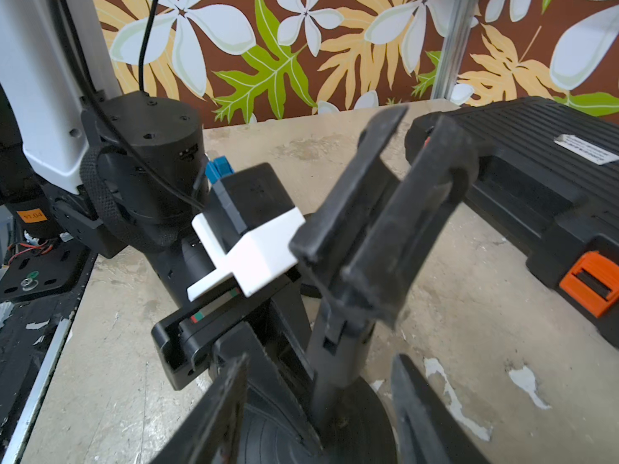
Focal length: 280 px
- distance left right from fingers to the orange sticker at pixel (32,216)? Tell me briefly.
- Looks like 12.4 in left.
- gripper to the small white label at pixel (588,151): go left or go right? Tell me briefly.
- Right, judging by the image.
- Quick one: depth of the small white label at pixel (588,151)? Tell me briefly.
- Looks like 13.9 in.
